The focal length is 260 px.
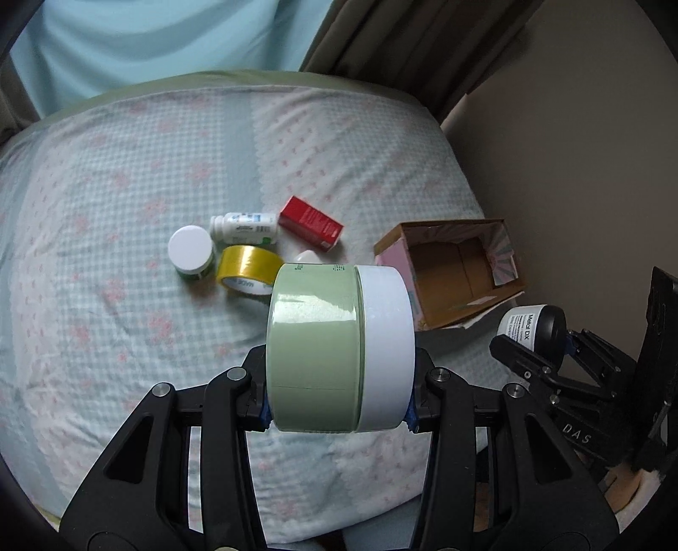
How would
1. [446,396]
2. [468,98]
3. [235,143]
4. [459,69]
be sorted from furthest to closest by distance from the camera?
[468,98]
[459,69]
[235,143]
[446,396]

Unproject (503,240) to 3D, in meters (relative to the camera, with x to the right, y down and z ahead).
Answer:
(0.399, -0.061, 0.542)

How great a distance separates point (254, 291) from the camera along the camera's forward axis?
40.0 centimetres

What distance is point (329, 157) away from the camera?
22.48 inches

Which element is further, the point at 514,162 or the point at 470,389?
the point at 514,162

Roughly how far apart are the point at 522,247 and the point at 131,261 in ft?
3.176

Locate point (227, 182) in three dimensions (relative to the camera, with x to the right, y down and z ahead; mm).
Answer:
(-219, -162, 465)

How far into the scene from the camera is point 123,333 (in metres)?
0.304

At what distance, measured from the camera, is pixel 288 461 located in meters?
0.322

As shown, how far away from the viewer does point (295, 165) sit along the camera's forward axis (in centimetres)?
53.2

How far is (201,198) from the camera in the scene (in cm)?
43.4

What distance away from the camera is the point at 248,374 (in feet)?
0.264

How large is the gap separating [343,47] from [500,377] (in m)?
0.964

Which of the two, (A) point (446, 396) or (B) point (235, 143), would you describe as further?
(B) point (235, 143)

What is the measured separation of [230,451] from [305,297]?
5.4cm

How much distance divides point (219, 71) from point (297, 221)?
1.742 feet

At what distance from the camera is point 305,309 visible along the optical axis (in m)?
0.083

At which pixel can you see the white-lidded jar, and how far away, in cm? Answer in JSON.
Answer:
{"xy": [191, 252], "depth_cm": 34.6}
